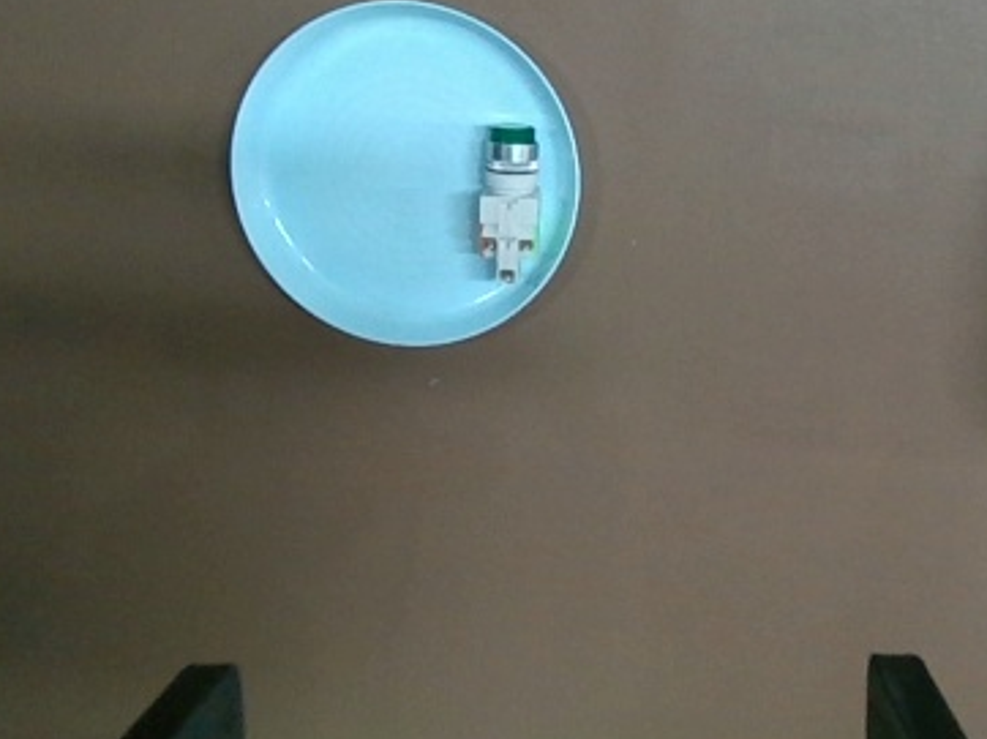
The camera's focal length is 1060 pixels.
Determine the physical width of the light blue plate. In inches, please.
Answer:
Approximately 7.3 inches.
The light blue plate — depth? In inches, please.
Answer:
Approximately 22.2 inches.
